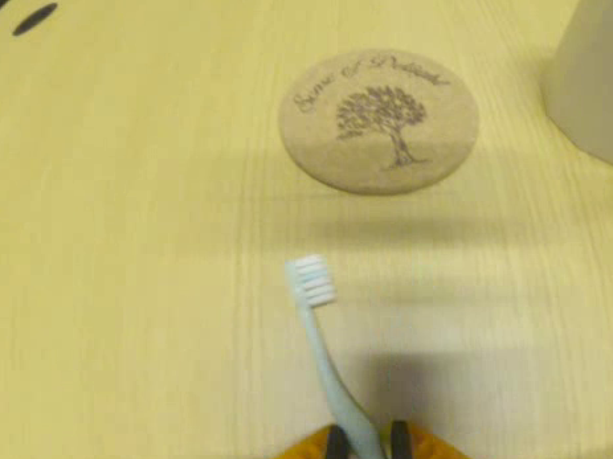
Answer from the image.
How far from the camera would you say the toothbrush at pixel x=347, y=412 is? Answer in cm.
About 14.0 cm
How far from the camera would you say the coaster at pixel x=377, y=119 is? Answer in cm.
About 18.4 cm
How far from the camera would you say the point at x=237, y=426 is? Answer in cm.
About 14.5 cm
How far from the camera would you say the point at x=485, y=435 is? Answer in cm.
About 12.8 cm
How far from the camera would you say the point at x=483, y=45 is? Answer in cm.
About 20.2 cm
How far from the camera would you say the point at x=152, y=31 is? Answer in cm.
About 25.0 cm
